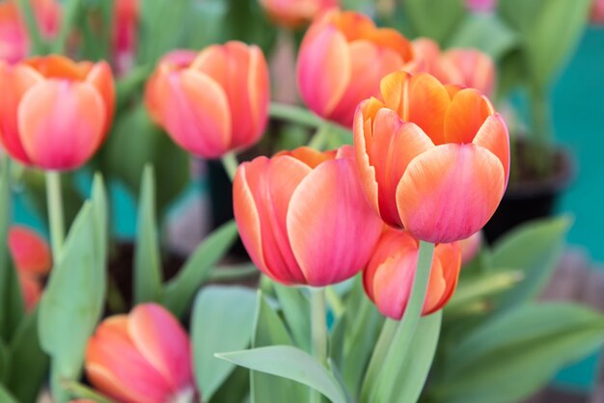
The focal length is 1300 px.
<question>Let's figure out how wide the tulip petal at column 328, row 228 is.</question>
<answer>For the tulip petal at column 328, row 228, the width is 0.038 m.</answer>
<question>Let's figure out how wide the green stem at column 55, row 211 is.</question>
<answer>From the image, the width of the green stem at column 55, row 211 is estimated at 0.007 m.</answer>
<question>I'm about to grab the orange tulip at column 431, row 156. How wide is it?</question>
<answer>The true width of the orange tulip at column 431, row 156 is 0.057 m.</answer>
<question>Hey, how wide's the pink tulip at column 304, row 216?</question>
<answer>The width across the pink tulip at column 304, row 216 works out to 0.060 m.</answer>
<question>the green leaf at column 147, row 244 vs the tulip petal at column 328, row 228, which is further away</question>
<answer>Between the green leaf at column 147, row 244 and the tulip petal at column 328, row 228, the one lying at greater depth is the green leaf.</answer>
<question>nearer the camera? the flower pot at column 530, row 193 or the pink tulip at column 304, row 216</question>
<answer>Comparing how far the flower pot at column 530, row 193 and the pink tulip at column 304, row 216 are from the camera, the nearer is the pink tulip.</answer>
